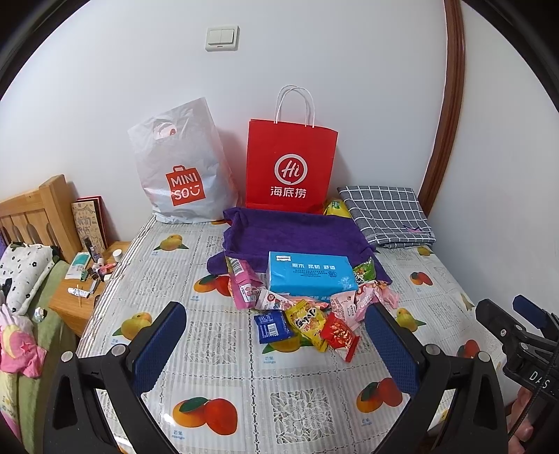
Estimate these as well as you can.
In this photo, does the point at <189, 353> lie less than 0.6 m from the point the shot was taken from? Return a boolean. True
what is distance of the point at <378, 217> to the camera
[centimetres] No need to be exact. 61 cm.
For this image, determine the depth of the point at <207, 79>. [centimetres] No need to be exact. 44 cm.
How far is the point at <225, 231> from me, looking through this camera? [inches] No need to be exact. 19 in.
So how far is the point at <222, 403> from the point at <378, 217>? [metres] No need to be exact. 0.63 m.
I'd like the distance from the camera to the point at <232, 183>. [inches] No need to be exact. 22 in.
